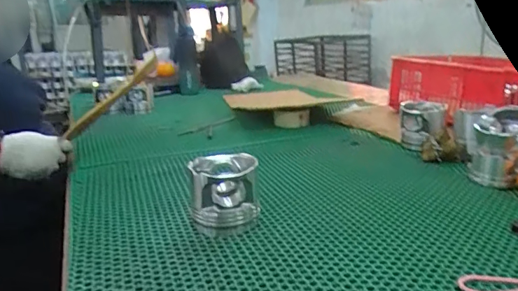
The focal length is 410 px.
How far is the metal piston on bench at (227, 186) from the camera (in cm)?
57.4
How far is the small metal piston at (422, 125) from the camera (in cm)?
89.6
